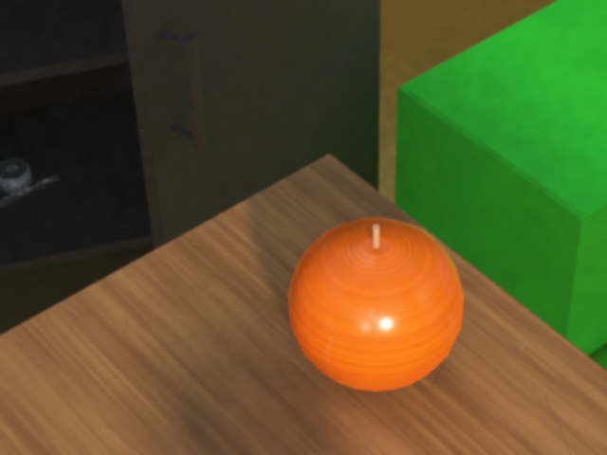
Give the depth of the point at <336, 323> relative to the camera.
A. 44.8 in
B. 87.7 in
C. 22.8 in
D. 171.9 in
C.
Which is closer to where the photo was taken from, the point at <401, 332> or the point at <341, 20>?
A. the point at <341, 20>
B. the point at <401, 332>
B.
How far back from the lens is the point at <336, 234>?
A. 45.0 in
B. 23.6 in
B.
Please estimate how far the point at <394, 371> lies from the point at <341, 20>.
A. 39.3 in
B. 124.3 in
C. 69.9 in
A.
